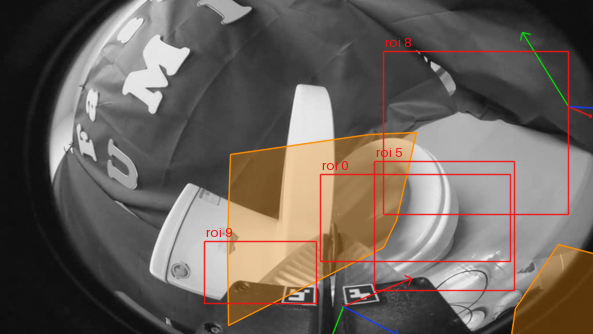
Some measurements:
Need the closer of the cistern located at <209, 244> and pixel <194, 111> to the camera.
the cistern located at <209, 244>

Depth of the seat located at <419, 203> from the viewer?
approximately 23.4 cm

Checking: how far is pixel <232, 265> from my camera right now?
approximately 36.5 cm

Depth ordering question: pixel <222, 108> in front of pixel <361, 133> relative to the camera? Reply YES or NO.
YES

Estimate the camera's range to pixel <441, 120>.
approximately 66.1 cm

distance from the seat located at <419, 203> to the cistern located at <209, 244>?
approximately 44.8 cm

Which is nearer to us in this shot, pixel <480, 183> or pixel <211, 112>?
pixel <480, 183>

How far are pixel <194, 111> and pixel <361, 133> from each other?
approximately 87.9 cm

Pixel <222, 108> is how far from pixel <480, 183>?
approximately 107.2 cm

